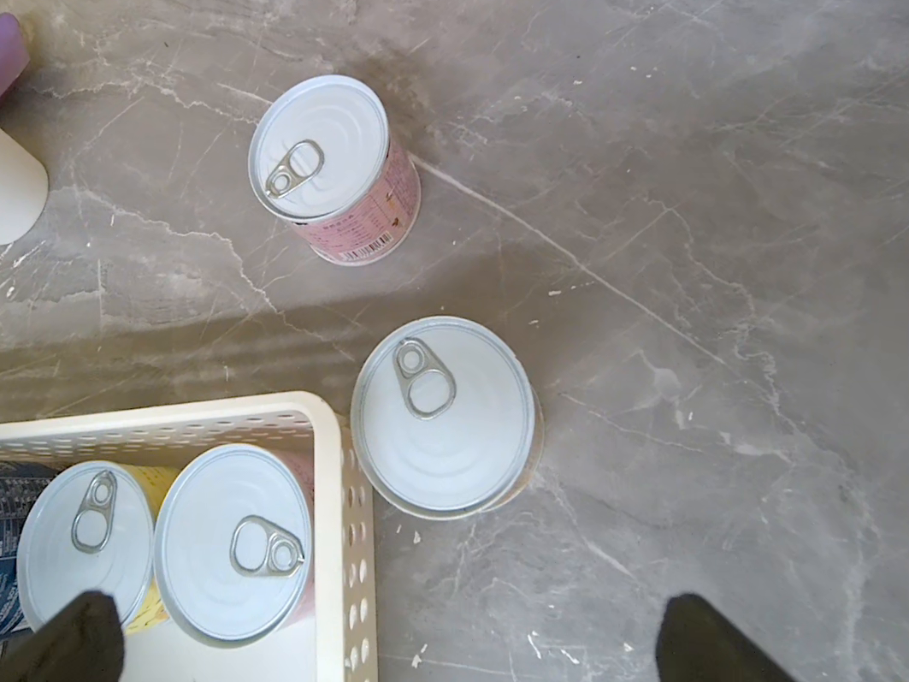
Where along the depth axis is the pink can at (335,179), counting from the camera?
28.2 centimetres

How wide is the pink can at (335,179), so I know how far to open the claw?
7.0 centimetres

